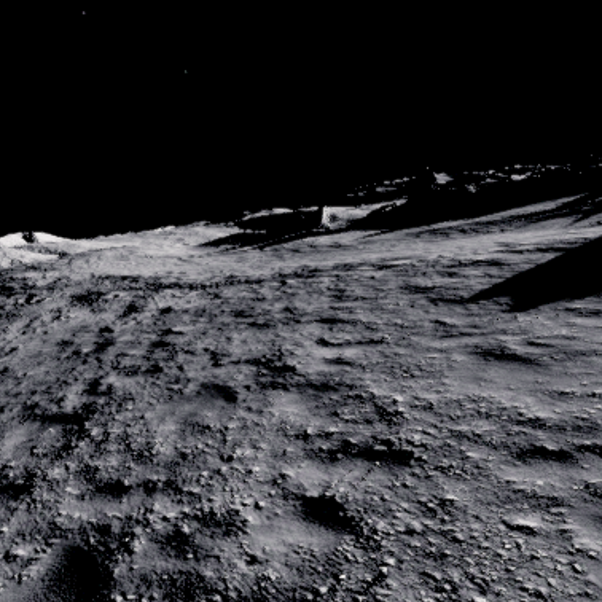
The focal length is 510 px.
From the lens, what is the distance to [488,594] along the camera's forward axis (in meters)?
3.17

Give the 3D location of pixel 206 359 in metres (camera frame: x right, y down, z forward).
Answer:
(-1.85, 1.13, 9.67)

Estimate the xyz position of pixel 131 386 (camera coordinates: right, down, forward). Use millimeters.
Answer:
(-3021, 1518, 8762)

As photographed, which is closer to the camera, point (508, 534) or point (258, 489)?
point (508, 534)

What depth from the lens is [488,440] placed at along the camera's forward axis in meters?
5.03

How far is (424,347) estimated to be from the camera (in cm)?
828

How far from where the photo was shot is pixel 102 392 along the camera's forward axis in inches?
342

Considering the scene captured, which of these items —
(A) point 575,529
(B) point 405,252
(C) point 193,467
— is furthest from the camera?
(B) point 405,252

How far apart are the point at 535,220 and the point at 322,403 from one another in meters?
24.9

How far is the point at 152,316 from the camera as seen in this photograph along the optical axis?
16.2 m

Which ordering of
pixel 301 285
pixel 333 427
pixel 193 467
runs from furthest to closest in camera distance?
pixel 301 285
pixel 333 427
pixel 193 467

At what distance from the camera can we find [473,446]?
16.2 ft

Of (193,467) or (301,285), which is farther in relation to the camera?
(301,285)

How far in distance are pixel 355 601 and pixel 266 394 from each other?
4.12 m

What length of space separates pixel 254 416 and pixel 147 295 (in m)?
16.2

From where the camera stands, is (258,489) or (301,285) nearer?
(258,489)

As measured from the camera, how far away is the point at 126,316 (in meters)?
17.0

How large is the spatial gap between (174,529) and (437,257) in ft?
54.1

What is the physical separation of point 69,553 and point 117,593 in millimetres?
840

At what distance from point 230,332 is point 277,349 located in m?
2.56

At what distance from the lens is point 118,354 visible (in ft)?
37.7

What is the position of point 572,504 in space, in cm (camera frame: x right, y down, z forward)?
(198, 150, 393)

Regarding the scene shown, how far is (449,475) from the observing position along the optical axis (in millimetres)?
4520
